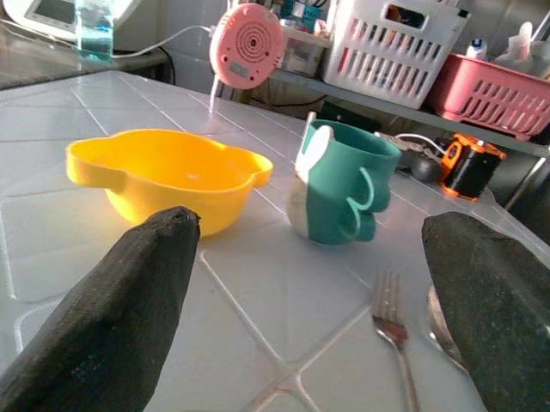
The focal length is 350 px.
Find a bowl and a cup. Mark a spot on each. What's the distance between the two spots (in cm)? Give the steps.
Bowl: at (173, 176), depth: about 30.1 cm
Cup: at (339, 184), depth: about 26.6 cm
Difference in the image plane: about 13.8 cm
Depth difference = 30.1 - 26.6 = 3.5 cm
Total distance = sqrt(difference in the image plane^2 + depth difference^2) = sqrt(13.8^2 + 3.5^2) = 14.2 cm
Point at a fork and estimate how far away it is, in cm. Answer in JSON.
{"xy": [390, 321], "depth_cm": 23.6}
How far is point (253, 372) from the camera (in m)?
0.177
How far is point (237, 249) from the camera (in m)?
0.269
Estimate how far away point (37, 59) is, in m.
0.630
